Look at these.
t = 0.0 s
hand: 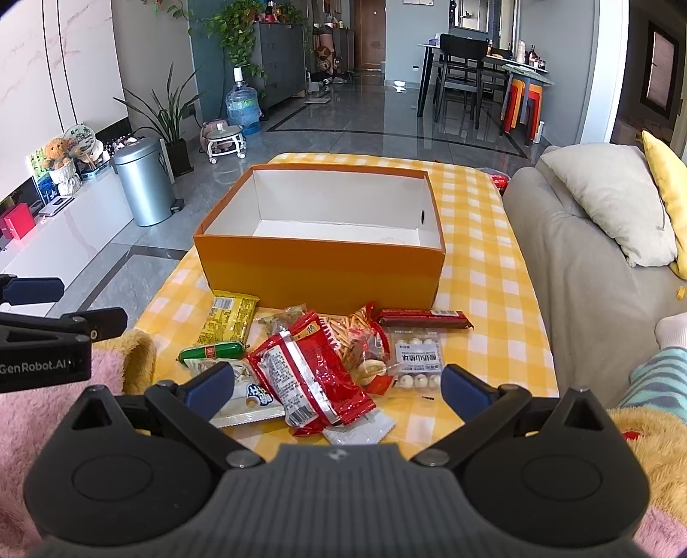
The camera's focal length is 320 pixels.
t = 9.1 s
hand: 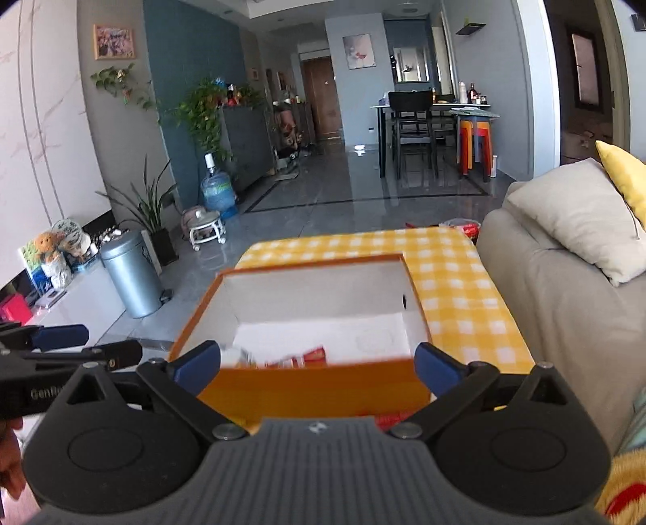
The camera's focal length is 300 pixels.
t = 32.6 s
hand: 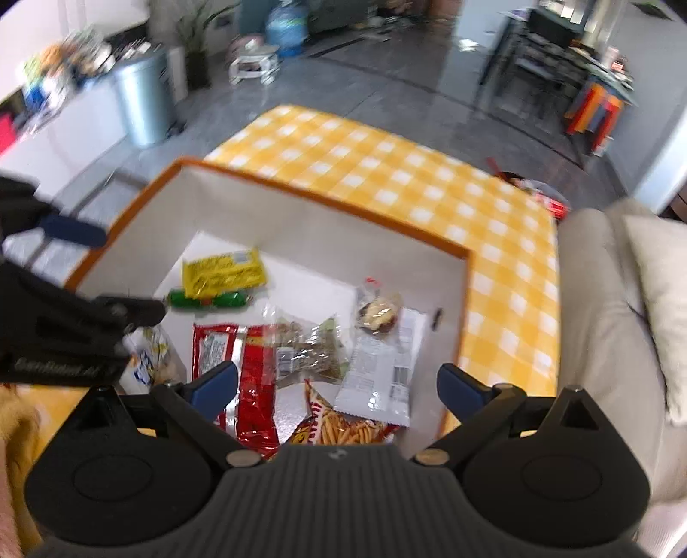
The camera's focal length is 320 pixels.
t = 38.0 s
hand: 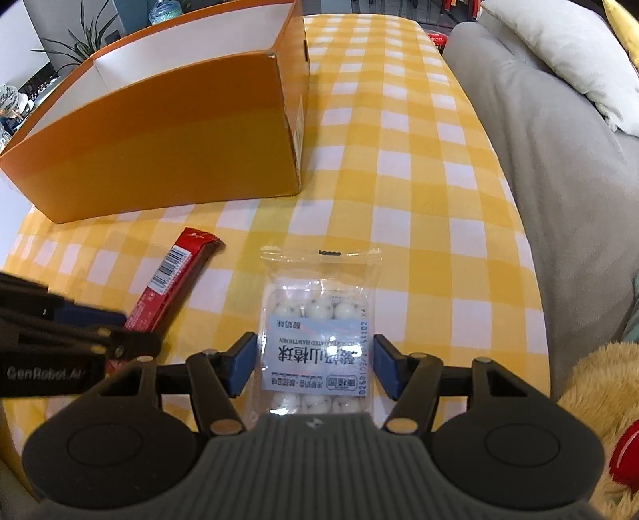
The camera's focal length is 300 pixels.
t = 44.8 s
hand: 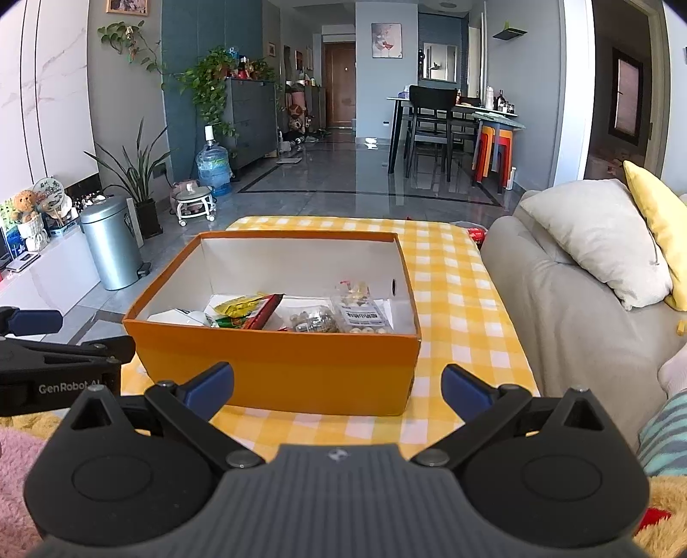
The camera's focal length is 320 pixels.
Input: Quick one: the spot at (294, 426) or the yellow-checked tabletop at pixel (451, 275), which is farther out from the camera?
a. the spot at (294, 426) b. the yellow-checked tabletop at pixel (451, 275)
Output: b
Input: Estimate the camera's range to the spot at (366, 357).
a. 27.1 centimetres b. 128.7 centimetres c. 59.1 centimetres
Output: a
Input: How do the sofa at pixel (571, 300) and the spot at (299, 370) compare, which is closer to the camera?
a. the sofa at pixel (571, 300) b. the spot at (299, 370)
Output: b
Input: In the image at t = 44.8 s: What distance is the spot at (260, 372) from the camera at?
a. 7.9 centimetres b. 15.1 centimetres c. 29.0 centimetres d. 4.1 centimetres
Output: c
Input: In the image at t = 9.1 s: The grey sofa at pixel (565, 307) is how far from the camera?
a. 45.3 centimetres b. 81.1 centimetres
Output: a
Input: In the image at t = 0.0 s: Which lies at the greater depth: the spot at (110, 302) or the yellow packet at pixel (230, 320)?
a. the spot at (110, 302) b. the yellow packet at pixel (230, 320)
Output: a
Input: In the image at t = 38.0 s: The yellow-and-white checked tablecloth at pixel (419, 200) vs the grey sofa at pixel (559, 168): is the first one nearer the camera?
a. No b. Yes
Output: b
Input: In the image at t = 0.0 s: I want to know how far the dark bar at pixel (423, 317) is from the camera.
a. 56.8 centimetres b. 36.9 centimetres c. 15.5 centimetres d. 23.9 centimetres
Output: b
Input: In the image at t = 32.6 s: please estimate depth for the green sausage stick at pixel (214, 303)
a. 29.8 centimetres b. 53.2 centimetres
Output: a
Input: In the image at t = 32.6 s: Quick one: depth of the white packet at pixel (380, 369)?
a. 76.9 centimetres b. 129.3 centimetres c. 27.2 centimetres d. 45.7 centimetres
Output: c
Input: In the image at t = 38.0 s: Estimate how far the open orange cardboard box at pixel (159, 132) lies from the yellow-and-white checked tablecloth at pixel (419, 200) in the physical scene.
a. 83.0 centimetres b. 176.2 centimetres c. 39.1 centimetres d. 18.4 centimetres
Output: d
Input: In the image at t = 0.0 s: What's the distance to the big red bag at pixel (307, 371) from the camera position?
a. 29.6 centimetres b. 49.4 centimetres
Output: a
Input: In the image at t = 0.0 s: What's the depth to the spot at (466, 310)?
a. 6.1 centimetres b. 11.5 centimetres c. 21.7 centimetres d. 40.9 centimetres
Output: d
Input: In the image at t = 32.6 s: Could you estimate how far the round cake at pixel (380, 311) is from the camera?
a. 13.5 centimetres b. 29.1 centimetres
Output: b
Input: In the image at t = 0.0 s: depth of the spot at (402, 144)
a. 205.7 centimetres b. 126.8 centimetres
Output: a
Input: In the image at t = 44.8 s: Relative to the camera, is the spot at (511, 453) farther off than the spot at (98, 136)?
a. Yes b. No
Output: b
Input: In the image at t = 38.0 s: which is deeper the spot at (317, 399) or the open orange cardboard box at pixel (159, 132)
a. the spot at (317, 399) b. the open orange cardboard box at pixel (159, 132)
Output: b
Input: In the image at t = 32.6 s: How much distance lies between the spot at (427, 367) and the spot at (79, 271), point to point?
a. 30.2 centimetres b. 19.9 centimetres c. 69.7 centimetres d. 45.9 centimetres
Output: a
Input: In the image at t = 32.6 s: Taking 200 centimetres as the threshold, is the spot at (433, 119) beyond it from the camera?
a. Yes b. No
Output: b
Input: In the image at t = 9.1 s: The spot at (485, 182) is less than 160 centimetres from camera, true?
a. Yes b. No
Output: b
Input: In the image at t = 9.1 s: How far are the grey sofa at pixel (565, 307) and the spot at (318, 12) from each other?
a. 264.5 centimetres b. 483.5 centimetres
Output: b
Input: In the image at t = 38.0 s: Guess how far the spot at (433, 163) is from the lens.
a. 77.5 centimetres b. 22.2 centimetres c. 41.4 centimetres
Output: b
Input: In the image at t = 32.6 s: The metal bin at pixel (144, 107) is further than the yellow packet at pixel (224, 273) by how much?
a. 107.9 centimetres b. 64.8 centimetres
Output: b
